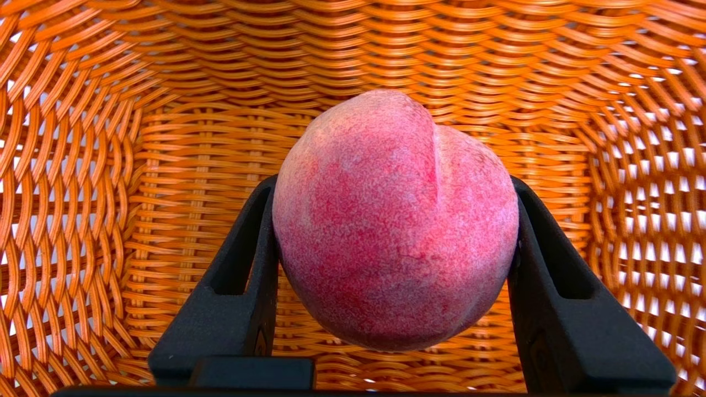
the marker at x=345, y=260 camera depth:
No marker in view
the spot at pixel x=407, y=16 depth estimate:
12.0 cm
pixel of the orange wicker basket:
x=83, y=165
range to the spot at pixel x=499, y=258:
8.7 cm
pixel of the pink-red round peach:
x=394, y=220
